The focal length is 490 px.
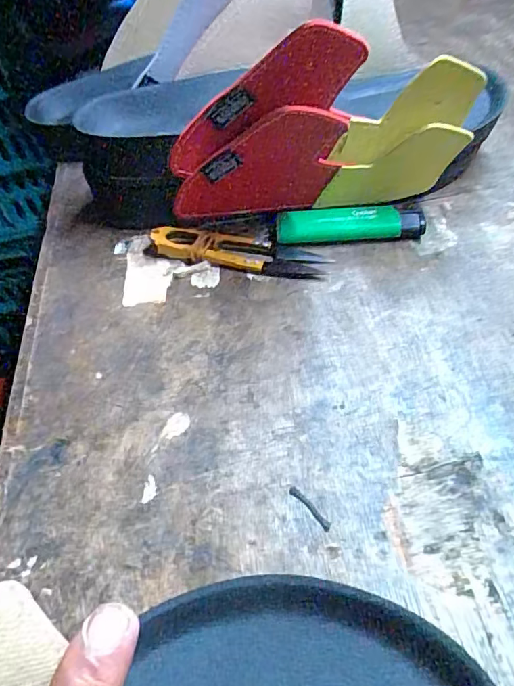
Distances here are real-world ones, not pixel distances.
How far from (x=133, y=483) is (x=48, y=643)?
0.067 meters

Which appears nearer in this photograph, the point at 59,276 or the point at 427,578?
the point at 427,578

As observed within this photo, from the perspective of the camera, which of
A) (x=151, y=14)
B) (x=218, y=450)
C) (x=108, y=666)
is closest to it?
(x=108, y=666)

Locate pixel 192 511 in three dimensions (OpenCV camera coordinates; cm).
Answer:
(-2.4, 6.2, 18.2)

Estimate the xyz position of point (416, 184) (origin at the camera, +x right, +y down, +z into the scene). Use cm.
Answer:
(9.0, -9.0, 27.8)

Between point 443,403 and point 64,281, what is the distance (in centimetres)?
20.7

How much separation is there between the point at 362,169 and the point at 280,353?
0.115m

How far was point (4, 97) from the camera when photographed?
549 millimetres

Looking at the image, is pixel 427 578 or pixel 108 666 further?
pixel 427 578

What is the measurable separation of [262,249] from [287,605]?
18.2 centimetres

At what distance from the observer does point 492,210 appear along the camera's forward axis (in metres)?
0.278

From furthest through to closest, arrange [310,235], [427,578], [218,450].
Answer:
[310,235], [218,450], [427,578]

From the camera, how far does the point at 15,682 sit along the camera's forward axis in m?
0.123

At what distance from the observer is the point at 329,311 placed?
0.795 feet

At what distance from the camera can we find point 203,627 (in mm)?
145

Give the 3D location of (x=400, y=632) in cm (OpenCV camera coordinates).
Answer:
(3.8, 7.8, 13.2)

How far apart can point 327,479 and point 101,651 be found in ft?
0.304

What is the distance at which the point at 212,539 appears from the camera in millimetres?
174

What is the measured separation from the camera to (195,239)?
0.277 meters

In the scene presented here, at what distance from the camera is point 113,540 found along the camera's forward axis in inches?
6.95

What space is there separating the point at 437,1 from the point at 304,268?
0.401 m

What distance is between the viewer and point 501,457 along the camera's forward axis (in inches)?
7.22

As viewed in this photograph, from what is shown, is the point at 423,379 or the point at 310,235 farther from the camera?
the point at 310,235
